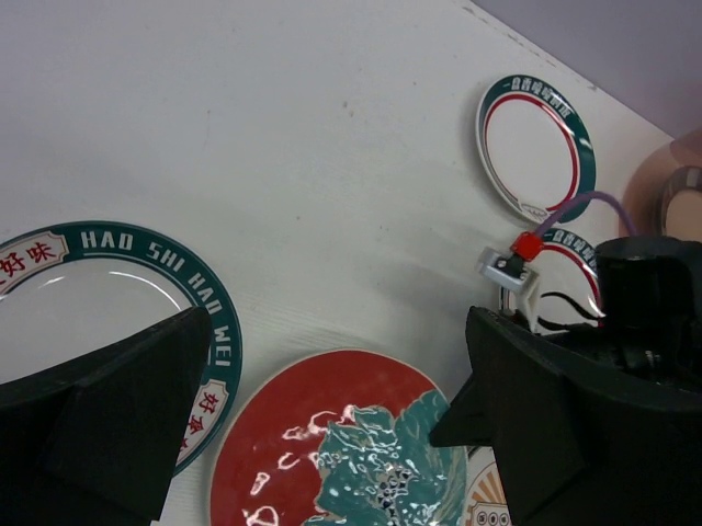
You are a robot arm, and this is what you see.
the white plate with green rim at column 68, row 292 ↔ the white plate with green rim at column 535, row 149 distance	52.3 centimeters
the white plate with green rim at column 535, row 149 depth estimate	54.0 centimeters
